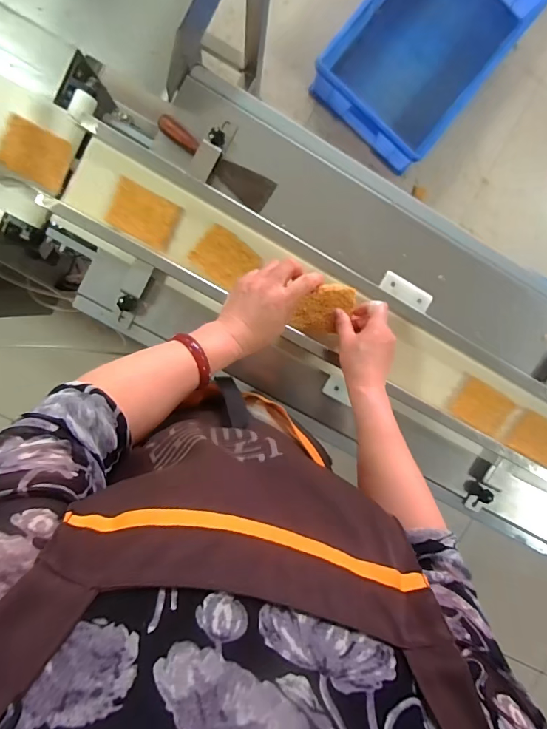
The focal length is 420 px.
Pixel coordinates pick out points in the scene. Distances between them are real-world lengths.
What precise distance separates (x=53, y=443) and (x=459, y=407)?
58.6 centimetres

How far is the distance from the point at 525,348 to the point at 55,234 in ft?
2.43

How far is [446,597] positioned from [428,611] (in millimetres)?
150

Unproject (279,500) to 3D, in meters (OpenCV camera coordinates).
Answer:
(0.004, 0.094, 0.289)

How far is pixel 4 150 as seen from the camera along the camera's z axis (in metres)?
0.58

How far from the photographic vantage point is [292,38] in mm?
1301

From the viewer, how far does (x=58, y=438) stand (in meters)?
0.31

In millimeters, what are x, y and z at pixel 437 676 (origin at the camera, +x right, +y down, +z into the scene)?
(89, 169, 228)

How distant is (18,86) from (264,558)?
0.67 m

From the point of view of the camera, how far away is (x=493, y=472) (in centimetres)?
68.2

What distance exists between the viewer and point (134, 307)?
62.0 cm

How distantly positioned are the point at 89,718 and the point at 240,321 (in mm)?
395

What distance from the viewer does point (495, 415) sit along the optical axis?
26.70 inches

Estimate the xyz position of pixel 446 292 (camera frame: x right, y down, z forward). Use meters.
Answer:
(0.272, -0.113, 0.659)

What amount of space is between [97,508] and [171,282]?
1.417 ft

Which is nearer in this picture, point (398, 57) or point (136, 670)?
point (136, 670)

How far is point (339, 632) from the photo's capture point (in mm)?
227

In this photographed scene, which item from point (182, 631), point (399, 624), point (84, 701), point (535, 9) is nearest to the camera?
point (84, 701)

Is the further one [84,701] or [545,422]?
[545,422]

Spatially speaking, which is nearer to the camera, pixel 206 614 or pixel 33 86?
pixel 206 614

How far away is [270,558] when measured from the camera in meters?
0.24

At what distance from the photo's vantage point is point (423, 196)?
1.32 meters

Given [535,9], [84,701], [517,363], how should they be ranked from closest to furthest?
1. [84,701]
2. [517,363]
3. [535,9]
